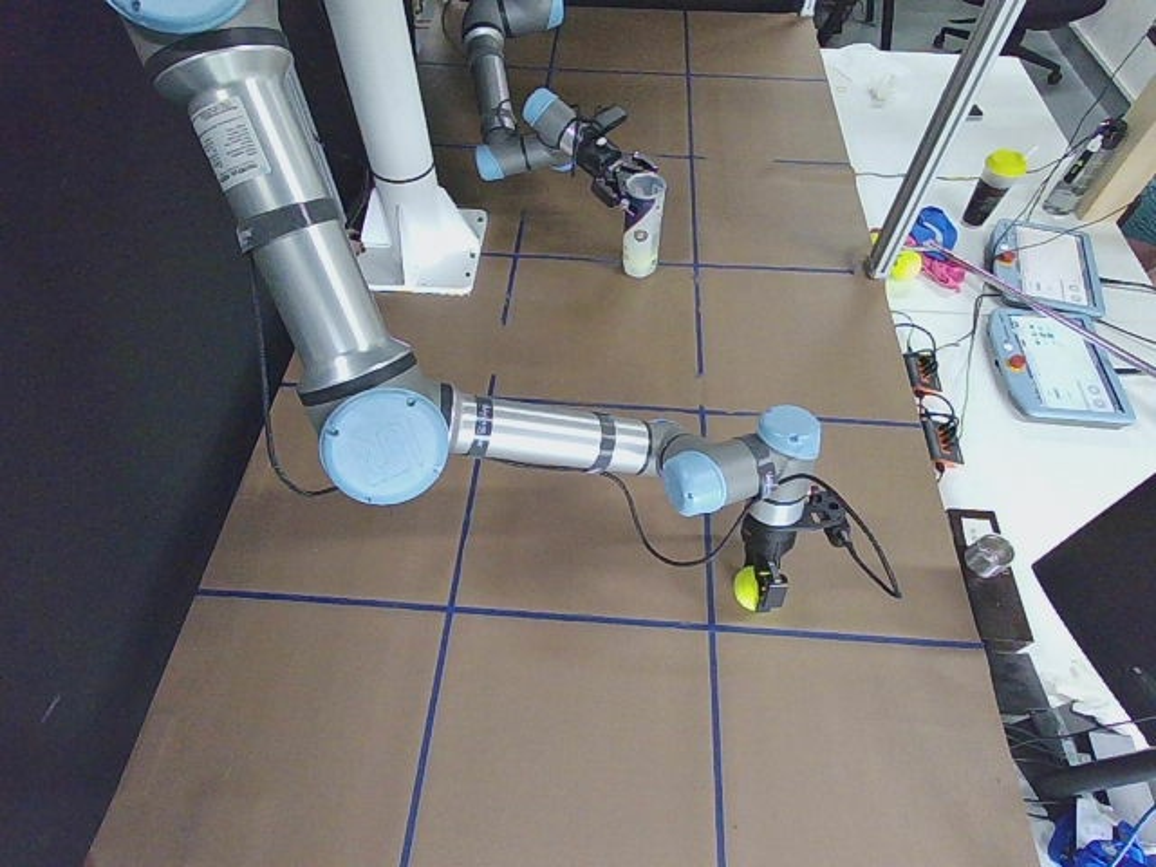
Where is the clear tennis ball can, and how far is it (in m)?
(645, 197), 1.283 m
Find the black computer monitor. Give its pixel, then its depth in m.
(1100, 578), 0.892 m
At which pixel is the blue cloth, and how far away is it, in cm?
(932, 224), 168.7 cm
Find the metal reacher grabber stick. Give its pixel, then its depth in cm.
(1032, 302), 150.2 cm
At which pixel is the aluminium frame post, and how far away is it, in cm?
(990, 35), 102.5 cm
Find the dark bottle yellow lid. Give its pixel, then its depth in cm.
(1001, 167), 156.1 cm
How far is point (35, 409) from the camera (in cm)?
79.2
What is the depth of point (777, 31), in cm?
207.8
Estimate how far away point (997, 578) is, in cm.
108.9
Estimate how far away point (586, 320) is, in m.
1.37
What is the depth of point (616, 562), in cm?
106.7
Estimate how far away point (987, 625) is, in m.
1.04
